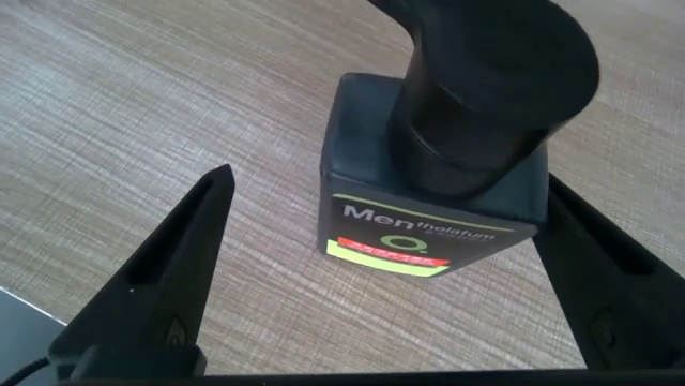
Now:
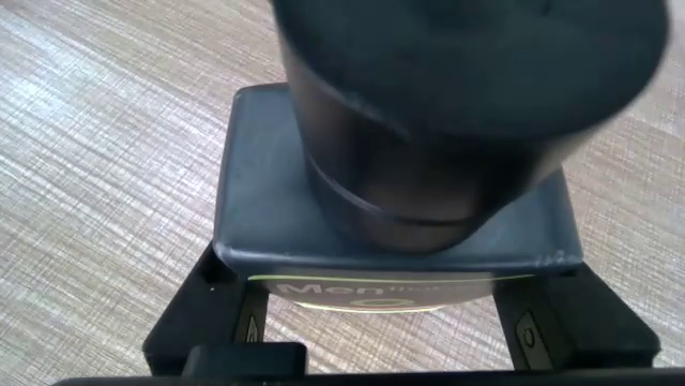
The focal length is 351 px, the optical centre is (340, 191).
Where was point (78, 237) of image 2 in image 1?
[101, 196]
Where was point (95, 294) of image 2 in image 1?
[119, 240]
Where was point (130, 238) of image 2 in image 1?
[144, 196]
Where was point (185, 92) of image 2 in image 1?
[184, 74]
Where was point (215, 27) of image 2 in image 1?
[208, 16]
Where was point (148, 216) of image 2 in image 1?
[159, 178]
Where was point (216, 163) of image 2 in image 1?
[214, 133]
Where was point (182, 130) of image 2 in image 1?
[183, 106]
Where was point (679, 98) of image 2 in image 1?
[610, 72]
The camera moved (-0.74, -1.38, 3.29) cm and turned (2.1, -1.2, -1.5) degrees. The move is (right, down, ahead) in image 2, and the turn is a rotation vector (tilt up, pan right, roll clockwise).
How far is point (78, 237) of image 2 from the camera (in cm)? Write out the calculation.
Same point in image 1: (101, 196)
Lens distortion: small
Without the rotation = (101, 196) rotated by (-2.1, 1.2, 1.5) degrees = (111, 203)
Disparity in y = 203 − 237 = -34 px
Pixels from centre = 203 − 191 = 12 px
Depth = (focal length × move down − pixels from centre × move ahead) ÷ disparity = (351 × (-1.38) − 12 × 3.29) ÷ (-34) = (-484.38 − 39.48) ÷ (-34) = -523.86 ÷ (-34) = 15.4 cm
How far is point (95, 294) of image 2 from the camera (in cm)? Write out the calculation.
Same point in image 1: (119, 240)
Lens distortion: small
Without the rotation = (119, 240) rotated by (-2.1, 1.2, 1.5) degrees = (127, 247)
Disparity in y = 247 − 294 = -47 px
Pixels from centre = 247 − 191 = 56 px
Depth = (focal length × move down − pixels from centre × move ahead) ÷ disparity = (351 × (-1.38) − 56 × 3.29) ÷ (-47) = (-484.38 − 184.24) ÷ (-47) = -668.62 ÷ (-47) = 14.2 cm
